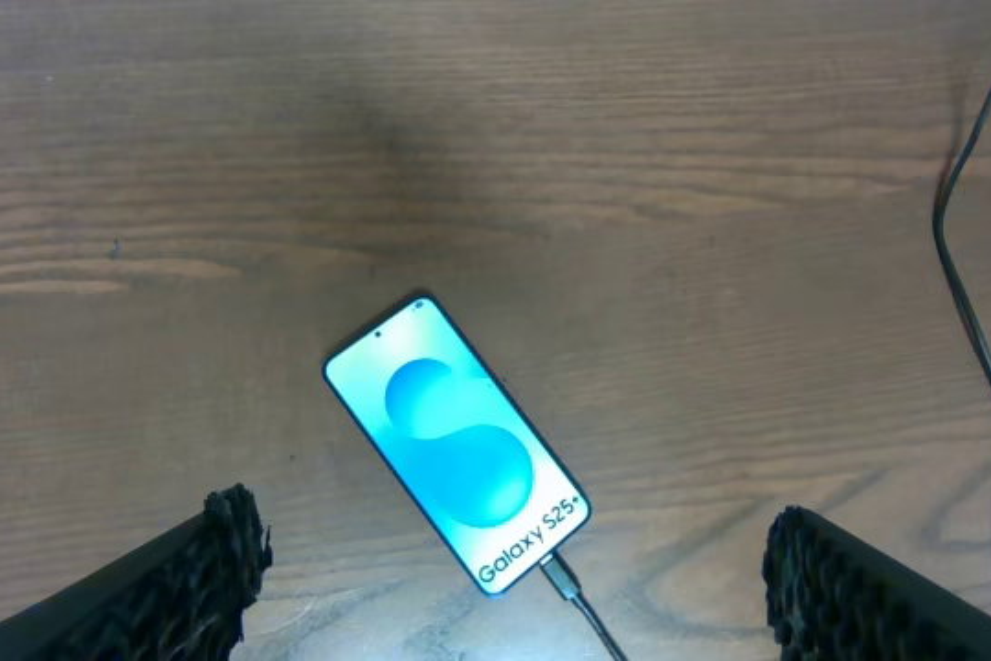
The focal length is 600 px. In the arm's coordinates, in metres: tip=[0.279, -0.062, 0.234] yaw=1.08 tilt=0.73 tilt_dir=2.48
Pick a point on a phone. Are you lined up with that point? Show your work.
Phone: at (496, 492)
Where the gripper would land if lowered straight down: (446, 503)
Gap right in the picture ≈ 0.026 m
Gap up in the picture ≈ 0.006 m
Picture right, in the arm's axes = (cos(yaw), sin(yaw)) = (cos(1.08), sin(1.08)) = (0.471, 0.882)
Picture up, in the arm's axes = (-sin(yaw), cos(yaw)) = (-0.882, 0.471)
Move = gap right × picture right + gap up × picture up = 0.026 × (0.471, 0.882) + 0.006 × (-0.882, 0.471) = (0.007, 0.026) m
New position = tip + move = (0.279, -0.062) + (0.007, 0.026) = (0.286, -0.036) m
Length of the move = √(0.007² + 0.026²) = 0.027 m
Lined up (within 0.02 m)? 0.027 ≥ 0.02, so no
